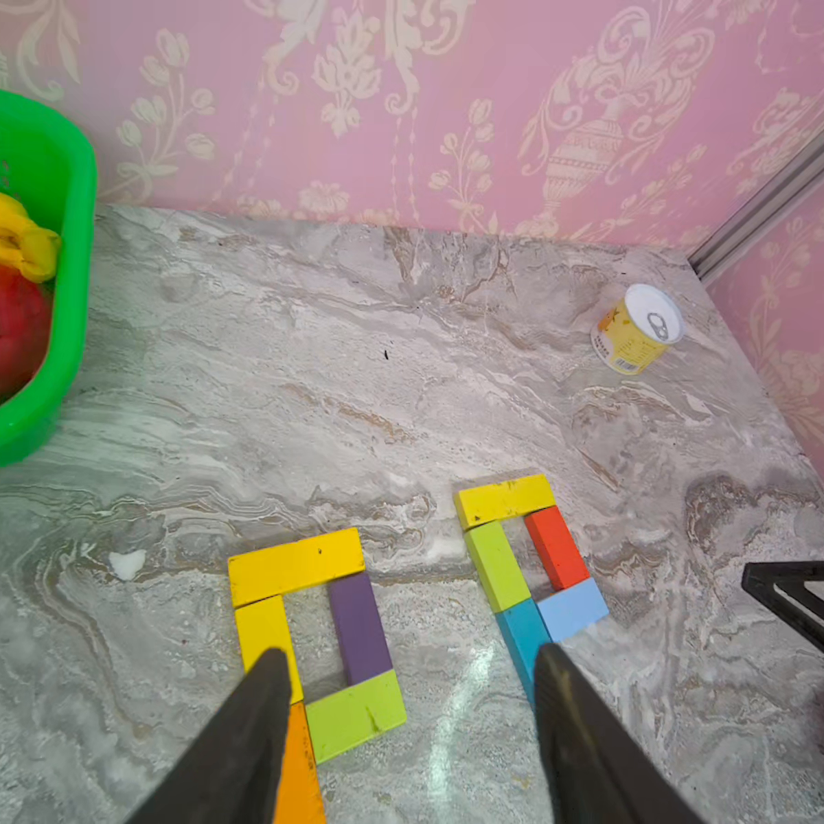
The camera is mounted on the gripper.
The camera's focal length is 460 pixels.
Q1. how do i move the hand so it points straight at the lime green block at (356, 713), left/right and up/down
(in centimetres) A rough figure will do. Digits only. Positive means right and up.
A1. -3, -20

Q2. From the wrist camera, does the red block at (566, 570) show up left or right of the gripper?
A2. right

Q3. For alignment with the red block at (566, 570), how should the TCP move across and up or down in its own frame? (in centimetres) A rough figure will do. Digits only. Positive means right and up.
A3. 13, -20

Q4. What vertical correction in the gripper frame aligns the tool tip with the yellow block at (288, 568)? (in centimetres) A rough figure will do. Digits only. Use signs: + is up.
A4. -15

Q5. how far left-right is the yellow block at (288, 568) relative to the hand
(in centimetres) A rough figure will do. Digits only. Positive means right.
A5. -8

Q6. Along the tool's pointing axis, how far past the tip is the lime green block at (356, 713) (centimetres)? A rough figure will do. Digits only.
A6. 11

